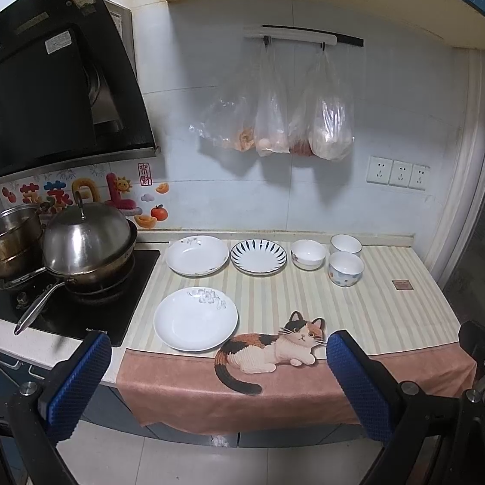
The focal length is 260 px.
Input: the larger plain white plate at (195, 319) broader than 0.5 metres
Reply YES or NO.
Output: NO
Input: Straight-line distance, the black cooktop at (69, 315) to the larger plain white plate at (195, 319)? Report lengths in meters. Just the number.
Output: 0.388
